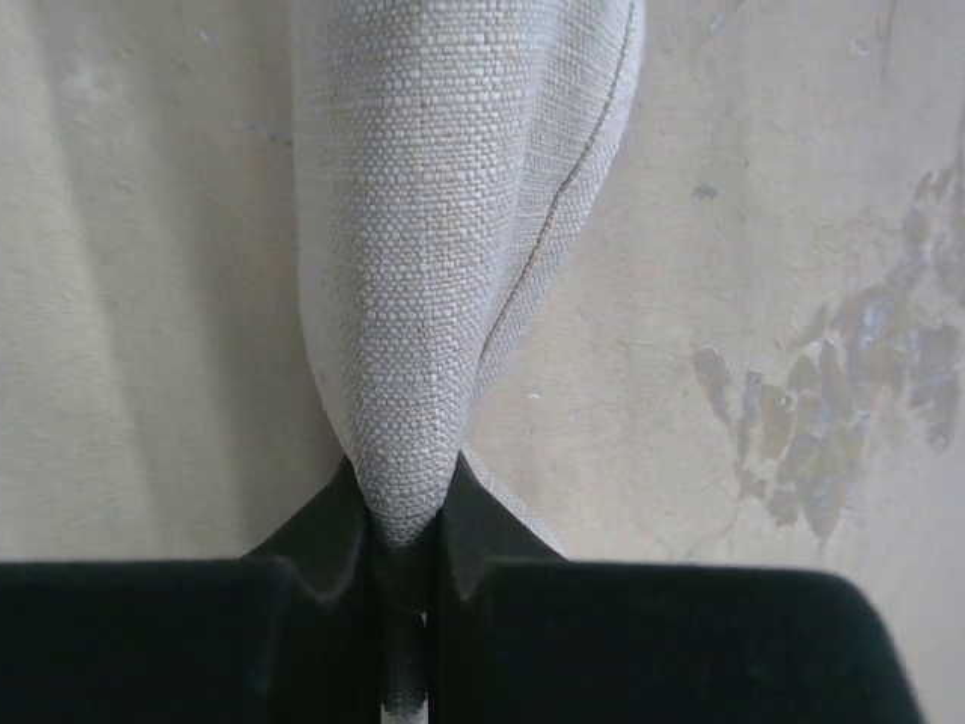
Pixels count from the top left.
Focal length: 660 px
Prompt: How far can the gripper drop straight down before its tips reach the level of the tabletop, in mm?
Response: Around 30 mm.

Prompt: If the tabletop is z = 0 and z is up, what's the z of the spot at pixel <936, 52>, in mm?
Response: Around 0 mm.

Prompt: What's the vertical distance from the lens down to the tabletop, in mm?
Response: Around 163 mm.

